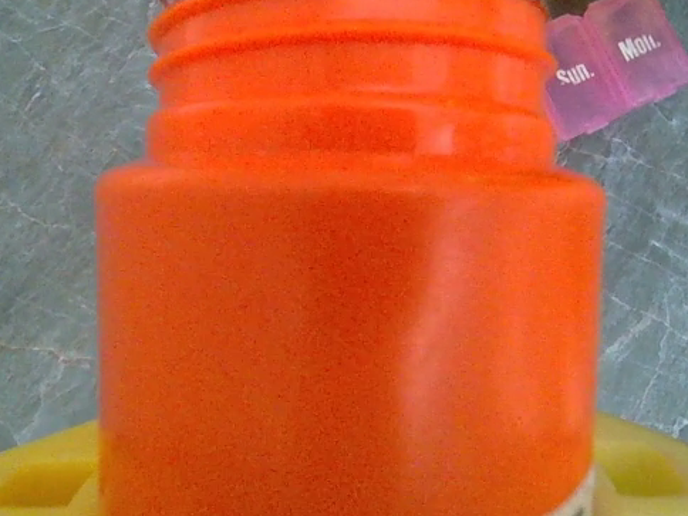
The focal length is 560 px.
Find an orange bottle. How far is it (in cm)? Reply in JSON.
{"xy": [347, 297], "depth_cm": 4.8}
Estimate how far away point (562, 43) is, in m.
0.189
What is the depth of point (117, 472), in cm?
5.7
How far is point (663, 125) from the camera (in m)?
0.214
